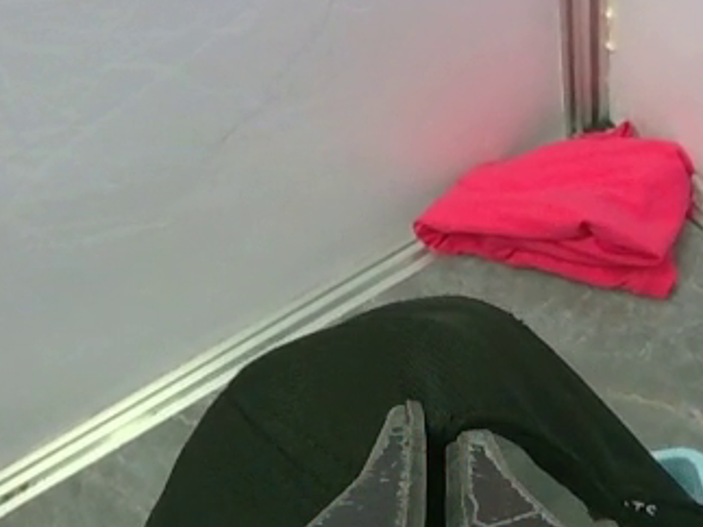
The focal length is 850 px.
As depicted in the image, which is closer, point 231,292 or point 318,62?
point 318,62

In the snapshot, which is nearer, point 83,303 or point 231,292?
point 83,303

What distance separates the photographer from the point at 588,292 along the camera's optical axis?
0.656 meters

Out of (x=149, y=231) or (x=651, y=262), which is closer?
(x=651, y=262)

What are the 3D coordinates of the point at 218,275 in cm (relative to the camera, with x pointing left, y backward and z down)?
(10.9, -72.5, 1.1)

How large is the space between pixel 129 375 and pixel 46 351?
0.078 m

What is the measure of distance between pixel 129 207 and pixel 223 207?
0.239ft

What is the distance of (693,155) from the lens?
0.686 m

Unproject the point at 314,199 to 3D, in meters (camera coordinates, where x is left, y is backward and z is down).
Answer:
(0.029, -0.724, -0.052)

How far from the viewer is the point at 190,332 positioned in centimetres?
74.7

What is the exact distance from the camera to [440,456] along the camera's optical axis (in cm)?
12.0

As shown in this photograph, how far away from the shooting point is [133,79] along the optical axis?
591 mm

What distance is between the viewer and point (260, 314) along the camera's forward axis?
30.45 inches

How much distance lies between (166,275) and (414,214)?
0.231 metres

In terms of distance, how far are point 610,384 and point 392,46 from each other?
306 mm

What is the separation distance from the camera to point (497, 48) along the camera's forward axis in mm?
717

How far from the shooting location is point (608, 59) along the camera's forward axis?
74.5cm

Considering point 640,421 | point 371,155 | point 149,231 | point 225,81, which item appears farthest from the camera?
point 371,155

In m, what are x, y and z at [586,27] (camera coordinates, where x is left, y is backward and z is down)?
(-0.200, -0.722, -0.200)

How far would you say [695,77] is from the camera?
0.637 metres

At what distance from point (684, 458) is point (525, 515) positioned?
418 millimetres

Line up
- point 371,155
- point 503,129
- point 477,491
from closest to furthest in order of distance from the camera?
point 477,491 → point 371,155 → point 503,129

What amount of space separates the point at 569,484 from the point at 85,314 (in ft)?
1.977
